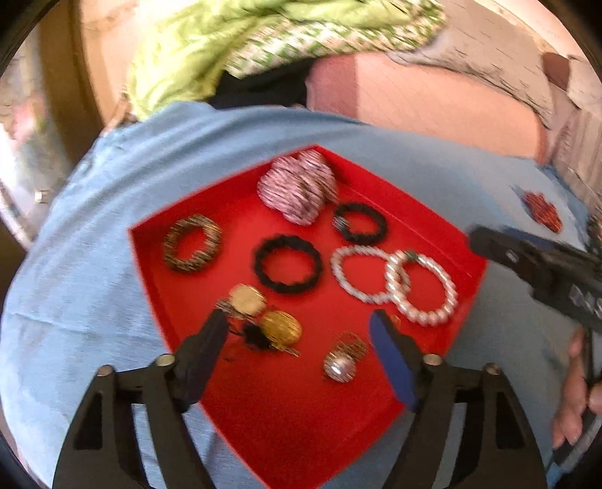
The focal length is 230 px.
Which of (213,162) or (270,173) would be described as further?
(213,162)

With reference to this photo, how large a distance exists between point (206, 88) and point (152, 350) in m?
0.549

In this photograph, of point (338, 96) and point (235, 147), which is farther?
point (338, 96)

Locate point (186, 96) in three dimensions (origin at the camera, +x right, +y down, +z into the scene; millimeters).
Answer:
(-251, -344, 385)

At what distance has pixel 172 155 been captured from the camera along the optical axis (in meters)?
0.300

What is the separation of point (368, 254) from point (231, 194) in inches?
5.89

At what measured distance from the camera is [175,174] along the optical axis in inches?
10.35

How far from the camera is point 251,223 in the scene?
0.218 metres

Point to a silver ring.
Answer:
(338, 367)

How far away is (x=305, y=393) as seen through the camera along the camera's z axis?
126 mm

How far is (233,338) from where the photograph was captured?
5.82 inches

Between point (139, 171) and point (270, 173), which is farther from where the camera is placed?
point (139, 171)

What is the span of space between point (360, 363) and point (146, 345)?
157 mm

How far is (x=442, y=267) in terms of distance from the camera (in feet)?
0.620

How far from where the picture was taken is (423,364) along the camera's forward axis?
6.7 centimetres

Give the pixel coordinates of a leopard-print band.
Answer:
[191,243]

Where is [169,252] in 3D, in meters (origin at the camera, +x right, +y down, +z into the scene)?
(-0.116, 0.002, 0.185)

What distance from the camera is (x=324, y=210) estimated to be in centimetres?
23.2

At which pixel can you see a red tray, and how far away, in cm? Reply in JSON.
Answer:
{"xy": [180, 324], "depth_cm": 15.1}

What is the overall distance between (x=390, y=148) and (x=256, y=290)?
0.333 meters
